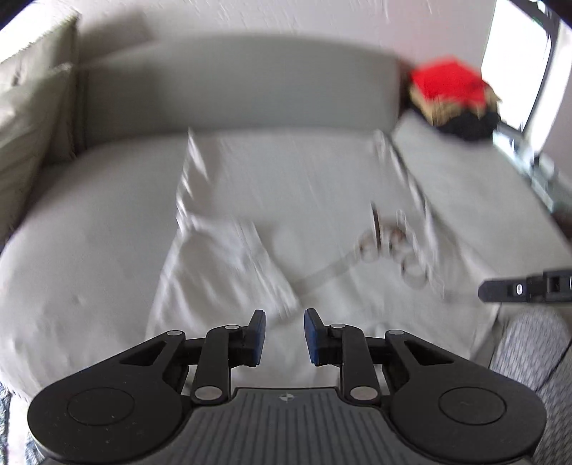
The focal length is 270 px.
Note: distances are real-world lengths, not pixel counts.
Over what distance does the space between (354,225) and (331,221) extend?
33 mm

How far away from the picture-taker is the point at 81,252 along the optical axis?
29.2 centimetres

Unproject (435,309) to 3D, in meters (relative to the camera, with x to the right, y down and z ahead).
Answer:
(0.165, 0.066, 0.262)

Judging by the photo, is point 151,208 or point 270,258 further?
point 151,208

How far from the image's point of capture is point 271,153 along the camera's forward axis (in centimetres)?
49.8

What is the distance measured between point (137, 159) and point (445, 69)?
2.605 feet

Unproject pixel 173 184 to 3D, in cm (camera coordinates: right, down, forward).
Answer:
(-19.4, -11.3, 41.2)

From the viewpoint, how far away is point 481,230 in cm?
35.5

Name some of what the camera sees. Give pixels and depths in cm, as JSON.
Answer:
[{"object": "sofa", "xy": [72, 250], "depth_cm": 29.2}, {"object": "pale grey T-shirt", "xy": [315, 200], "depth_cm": 40.3}]

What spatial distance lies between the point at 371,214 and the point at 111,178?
1.582 feet

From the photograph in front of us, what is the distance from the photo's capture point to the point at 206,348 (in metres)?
0.082

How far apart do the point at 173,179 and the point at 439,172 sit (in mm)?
513

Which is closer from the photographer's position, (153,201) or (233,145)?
(153,201)

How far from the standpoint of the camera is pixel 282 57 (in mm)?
520

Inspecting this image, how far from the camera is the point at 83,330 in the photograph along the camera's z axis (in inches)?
8.52

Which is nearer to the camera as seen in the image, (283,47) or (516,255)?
(516,255)

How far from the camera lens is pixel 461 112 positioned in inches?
18.64

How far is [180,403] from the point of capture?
0.053m
